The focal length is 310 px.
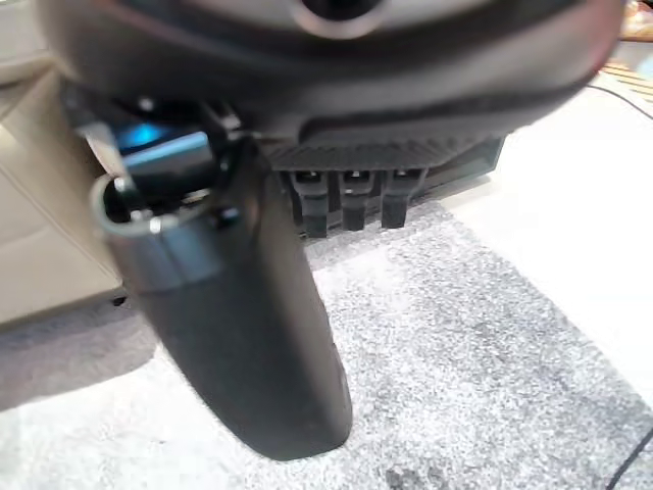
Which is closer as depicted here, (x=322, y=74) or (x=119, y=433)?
(x=322, y=74)

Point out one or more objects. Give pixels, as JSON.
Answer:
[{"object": "grey carpet", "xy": [489, 336]}]

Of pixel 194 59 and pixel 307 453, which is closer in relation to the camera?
pixel 194 59

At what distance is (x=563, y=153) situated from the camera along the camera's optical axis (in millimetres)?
696

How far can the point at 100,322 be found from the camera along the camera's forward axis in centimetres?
56.5

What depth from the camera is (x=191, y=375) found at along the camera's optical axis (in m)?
0.070

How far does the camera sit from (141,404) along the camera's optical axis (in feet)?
1.486

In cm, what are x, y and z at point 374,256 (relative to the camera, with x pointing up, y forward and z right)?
(-0.3, 57.9, 9.5)

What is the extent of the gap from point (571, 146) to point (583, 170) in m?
0.095

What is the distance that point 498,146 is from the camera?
0.626 m

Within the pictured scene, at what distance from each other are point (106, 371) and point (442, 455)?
513 mm

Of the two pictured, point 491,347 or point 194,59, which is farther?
point 491,347

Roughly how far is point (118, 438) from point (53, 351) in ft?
0.769

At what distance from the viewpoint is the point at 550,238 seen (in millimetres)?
553

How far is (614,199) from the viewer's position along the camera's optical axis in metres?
0.589

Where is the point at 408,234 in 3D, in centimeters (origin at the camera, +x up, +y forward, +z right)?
(4.1, 60.4, 16.5)

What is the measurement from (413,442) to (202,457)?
10.65 inches

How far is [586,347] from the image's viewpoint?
1.386 feet
